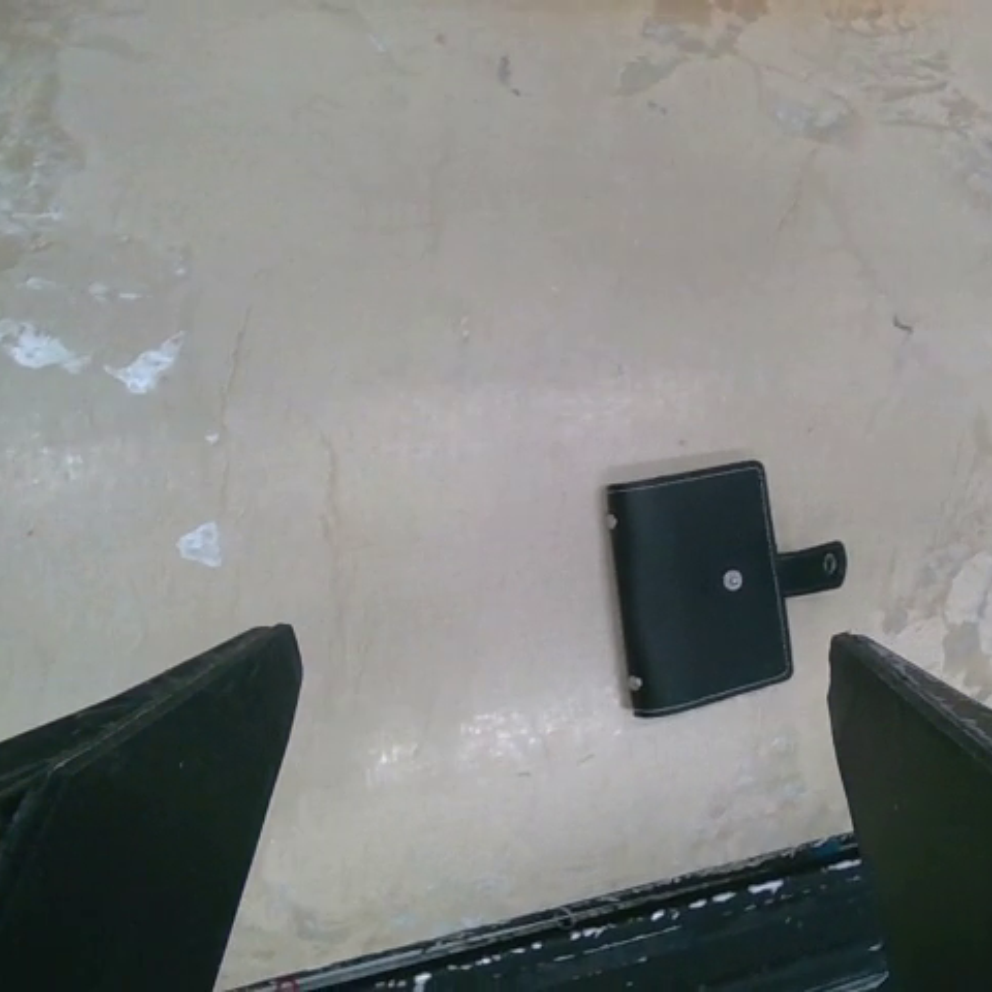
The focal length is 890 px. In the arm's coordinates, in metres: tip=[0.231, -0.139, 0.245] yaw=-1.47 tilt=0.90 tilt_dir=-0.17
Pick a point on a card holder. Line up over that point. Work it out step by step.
Card holder: pixel (705, 573)
Spot straight below the gripper: (400, 568)
Gap right in the picture ~ 0.134 m
Gap up in the picture ~ -0.004 m
Picture right, in the arm's axes = (cos(yaw), sin(yaw)) = (cos(-1.47), sin(-1.47)) = (0.101, -0.995)
Picture up, in the arm's axes = (-sin(yaw), cos(yaw)) = (0.995, 0.101)
Move = gap right * picture right + gap up * picture up = 0.134 * (0.101, -0.995) + (-0.004) * (0.995, 0.101) = (0.010, -0.134) m
New position = tip + move = (0.231, -0.139) + (0.010, -0.134) = (0.241, -0.273) m
Length of the move = sqrt(0.010**2 + (-0.134)**2) = 0.134 m
Lined up before moving (within 0.02 m)? 0.134 >= 0.02, so no
